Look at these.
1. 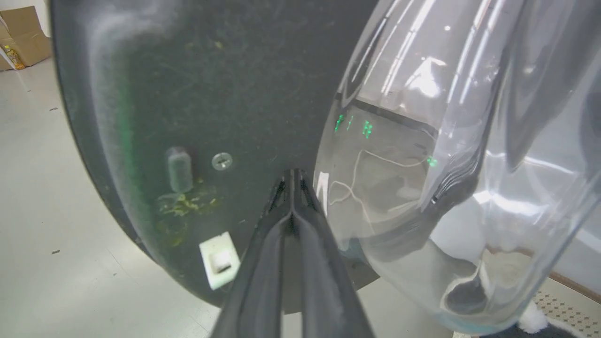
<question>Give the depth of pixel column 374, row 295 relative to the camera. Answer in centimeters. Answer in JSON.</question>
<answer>{"estimate_cm": 54.5}</answer>
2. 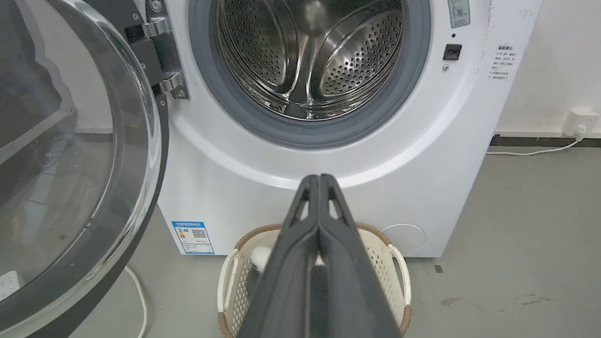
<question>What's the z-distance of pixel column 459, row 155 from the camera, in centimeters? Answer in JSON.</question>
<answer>{"estimate_cm": 46.5}</answer>
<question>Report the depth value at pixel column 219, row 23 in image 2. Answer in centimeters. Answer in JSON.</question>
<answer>{"estimate_cm": 44.3}</answer>
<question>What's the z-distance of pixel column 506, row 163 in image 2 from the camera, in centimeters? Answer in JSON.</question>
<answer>{"estimate_cm": 95.4}</answer>
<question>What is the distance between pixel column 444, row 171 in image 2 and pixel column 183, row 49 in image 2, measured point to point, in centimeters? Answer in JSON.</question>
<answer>{"estimate_cm": 46.7}</answer>
